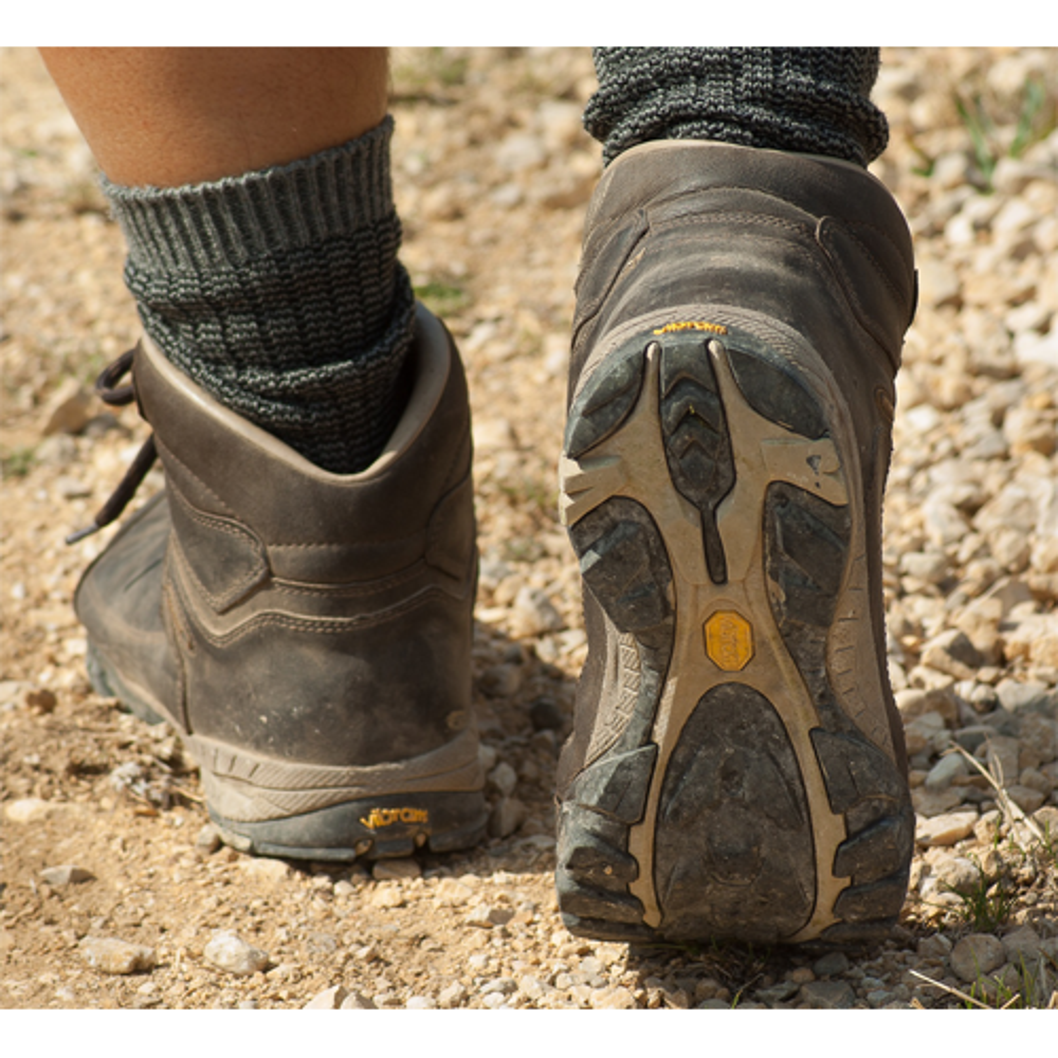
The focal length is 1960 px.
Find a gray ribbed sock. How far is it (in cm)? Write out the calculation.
Location: (282, 297)
Opposite edges: (202, 187), (388, 436)
Size in the image = sqrt((388 - 202)^2 + (436 - 187)^2) = 311 px
True size: about 10.7 cm
Depth = focal length * true size / size in the image = 1960 * 10.7 / 311 = 67.4 cm
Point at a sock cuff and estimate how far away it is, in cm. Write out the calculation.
Location: (259, 208)
Opposite edges: (125, 238), (390, 178)
Size in the image = sqrt((390 - 125)^2 + (238 - 178)^2) = 272 px
True size: about 9.1 cm
Depth = focal length * true size / size in the image = 1960 * 9.1 / 272 = 65.6 cm
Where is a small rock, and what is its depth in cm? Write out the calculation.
Location: (117, 955)
Opposite edges: (81, 949), (153, 961)
Size in the image = sqrt((153 - 81)^2 + (961 - 949)^2) = 73 px
True size: about 2.4 cm
Depth = focal length * true size / size in the image = 1960 * 2.4 / 73 = 64.4 cm
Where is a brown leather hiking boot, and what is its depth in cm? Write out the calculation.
Location: (735, 549)
Opposite edges: (728, 936), (741, 149)
Size in the image = sqrt((741 - 728)^2 + (936 - 149)^2) = 787 px
True size: about 23.0 cm
Depth = focal length * true size / size in the image = 1960 * 23.0 / 787 = 57.3 cm
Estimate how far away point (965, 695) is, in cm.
75.6
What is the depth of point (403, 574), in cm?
68.7
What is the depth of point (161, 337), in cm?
68.9
